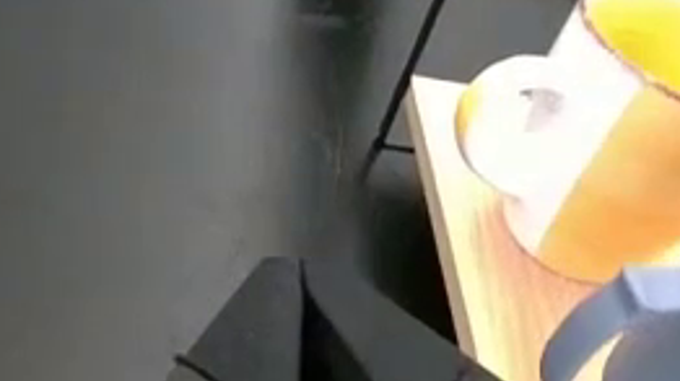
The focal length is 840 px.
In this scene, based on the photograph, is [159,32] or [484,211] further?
[159,32]

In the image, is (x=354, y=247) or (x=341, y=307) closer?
(x=341, y=307)

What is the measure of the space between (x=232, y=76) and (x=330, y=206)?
106 millimetres

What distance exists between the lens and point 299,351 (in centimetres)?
8.0

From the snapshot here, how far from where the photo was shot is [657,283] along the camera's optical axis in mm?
231

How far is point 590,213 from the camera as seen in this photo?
0.339m

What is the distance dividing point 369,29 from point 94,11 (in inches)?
7.10

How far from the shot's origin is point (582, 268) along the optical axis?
36.6 centimetres

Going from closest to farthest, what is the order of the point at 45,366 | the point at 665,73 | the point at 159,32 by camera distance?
the point at 45,366, the point at 665,73, the point at 159,32

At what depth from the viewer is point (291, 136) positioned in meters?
0.457

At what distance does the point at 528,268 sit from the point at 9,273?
21.9 centimetres

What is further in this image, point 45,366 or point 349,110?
point 349,110

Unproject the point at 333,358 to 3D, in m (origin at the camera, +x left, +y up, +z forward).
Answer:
(0.001, -0.016, 0.084)

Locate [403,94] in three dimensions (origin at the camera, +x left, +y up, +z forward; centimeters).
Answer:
(-3.4, 5.5, 48.2)

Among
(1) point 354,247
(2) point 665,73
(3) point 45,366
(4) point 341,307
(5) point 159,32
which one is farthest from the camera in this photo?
(5) point 159,32

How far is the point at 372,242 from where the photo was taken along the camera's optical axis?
1.372 ft

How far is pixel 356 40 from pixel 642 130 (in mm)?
266

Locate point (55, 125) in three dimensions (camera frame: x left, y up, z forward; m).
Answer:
(0.143, 0.032, 0.405)

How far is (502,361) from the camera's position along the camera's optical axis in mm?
335

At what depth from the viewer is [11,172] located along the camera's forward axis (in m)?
0.375

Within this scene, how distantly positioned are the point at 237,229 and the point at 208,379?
0.328 m

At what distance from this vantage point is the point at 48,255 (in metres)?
0.349

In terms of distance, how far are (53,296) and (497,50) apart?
0.364 m
